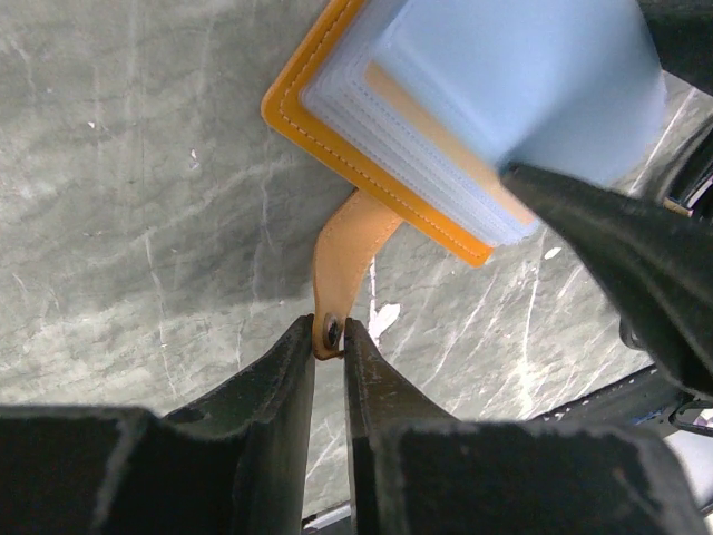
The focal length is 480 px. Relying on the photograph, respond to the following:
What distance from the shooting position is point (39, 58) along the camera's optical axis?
0.10 m

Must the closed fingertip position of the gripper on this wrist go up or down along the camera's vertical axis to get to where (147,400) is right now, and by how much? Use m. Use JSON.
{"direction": "down", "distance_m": 0.026}

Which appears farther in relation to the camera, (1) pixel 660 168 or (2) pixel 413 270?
(1) pixel 660 168

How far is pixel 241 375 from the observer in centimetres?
9.6

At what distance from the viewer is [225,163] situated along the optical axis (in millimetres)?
124

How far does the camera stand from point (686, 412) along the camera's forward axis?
1.269ft

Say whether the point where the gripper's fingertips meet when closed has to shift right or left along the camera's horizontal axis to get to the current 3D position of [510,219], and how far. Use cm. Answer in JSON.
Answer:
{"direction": "right", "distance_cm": 5.8}

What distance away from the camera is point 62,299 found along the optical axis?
12.7 cm

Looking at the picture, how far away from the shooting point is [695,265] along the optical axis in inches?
3.83

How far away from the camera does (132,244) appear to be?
0.13 meters

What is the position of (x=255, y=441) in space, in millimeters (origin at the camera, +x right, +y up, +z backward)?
(-12, -22, -59)

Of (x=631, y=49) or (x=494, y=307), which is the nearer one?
(x=631, y=49)

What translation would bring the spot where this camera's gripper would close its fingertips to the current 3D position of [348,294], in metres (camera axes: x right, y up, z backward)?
(0.006, 0.010, -0.003)

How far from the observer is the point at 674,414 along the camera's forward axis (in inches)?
15.03

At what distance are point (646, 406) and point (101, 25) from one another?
409 mm

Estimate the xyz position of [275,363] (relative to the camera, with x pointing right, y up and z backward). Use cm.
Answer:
(-1.7, -2.1, -10.2)

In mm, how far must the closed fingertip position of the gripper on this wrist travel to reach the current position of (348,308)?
8

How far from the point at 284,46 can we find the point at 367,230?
0.06 meters

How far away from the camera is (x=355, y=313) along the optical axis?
17.7 centimetres

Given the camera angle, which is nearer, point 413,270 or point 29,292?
point 29,292

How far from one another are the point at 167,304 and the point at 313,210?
52 millimetres

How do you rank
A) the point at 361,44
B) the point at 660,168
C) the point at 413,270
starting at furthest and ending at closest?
the point at 660,168
the point at 413,270
the point at 361,44

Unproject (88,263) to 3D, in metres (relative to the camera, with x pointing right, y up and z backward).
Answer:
(-0.070, 0.001, -0.124)

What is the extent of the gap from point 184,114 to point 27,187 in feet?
0.13

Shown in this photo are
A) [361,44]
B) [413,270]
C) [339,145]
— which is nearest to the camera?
[361,44]

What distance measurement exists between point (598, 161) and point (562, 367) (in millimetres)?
158

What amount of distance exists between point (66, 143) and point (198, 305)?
0.193ft
